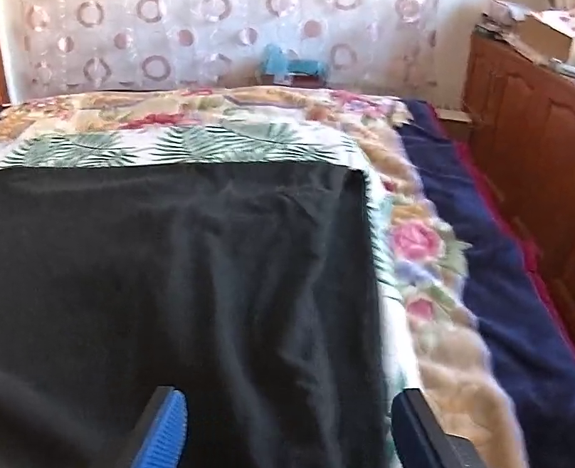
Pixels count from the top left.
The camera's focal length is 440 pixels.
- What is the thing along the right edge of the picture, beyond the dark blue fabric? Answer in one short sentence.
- It is a piece of reddish-brown furniture that looks wooden.
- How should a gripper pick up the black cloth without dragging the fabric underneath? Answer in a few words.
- Pinch an edge and lift gently.
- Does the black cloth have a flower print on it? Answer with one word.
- No
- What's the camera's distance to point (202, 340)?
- ~24 cm
